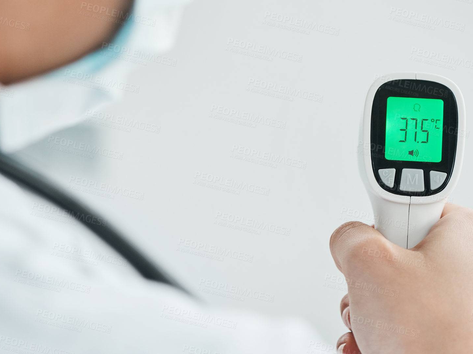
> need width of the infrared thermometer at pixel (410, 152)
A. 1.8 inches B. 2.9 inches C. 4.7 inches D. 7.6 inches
A
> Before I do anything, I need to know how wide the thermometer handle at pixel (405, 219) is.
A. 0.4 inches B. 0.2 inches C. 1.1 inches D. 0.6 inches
C
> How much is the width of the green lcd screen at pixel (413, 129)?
1.0 inches
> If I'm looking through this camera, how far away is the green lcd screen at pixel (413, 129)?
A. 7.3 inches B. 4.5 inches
A
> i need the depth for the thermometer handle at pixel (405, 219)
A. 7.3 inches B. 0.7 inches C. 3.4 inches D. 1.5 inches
A
